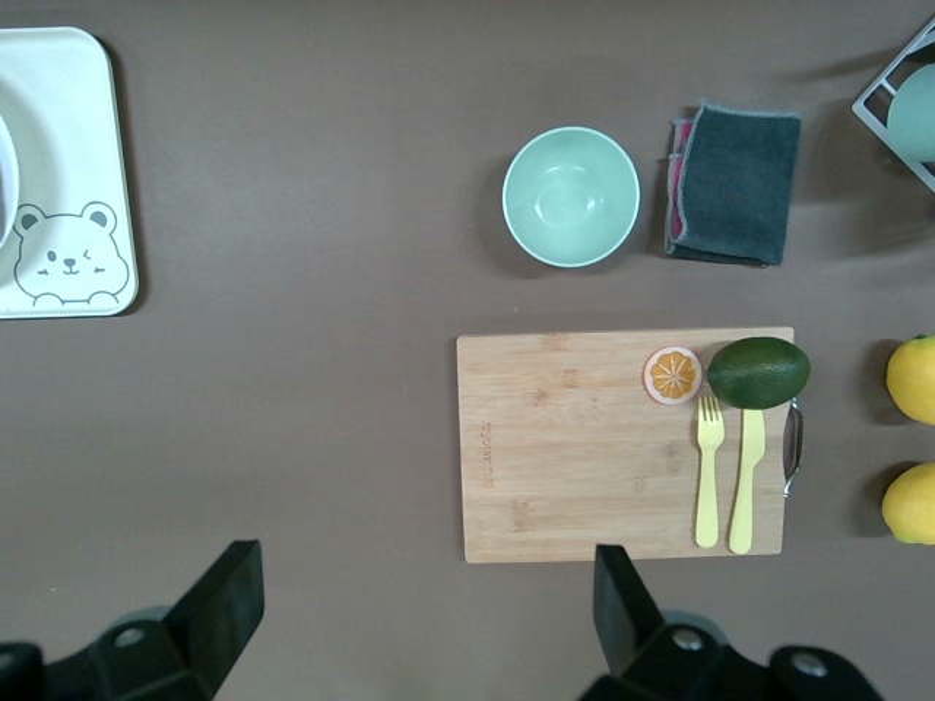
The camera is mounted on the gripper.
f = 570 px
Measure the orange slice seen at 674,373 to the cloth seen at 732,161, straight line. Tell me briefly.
Just about 206 millimeters.
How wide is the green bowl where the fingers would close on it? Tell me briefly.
Just about 119 millimeters.
